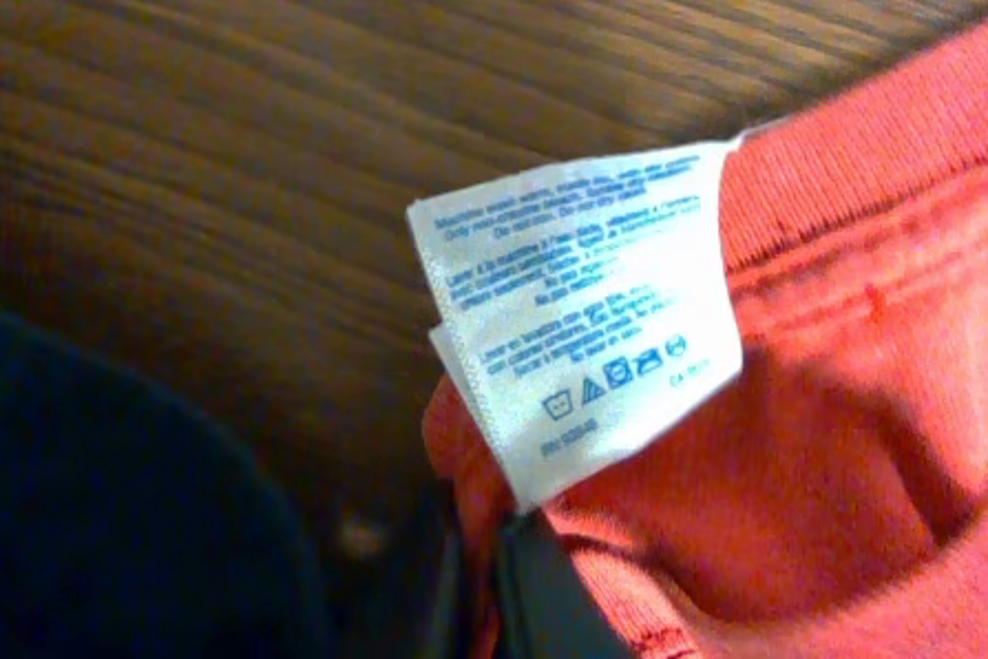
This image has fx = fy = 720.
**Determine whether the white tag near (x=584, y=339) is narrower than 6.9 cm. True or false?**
True

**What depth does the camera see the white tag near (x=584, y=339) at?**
9.1 cm

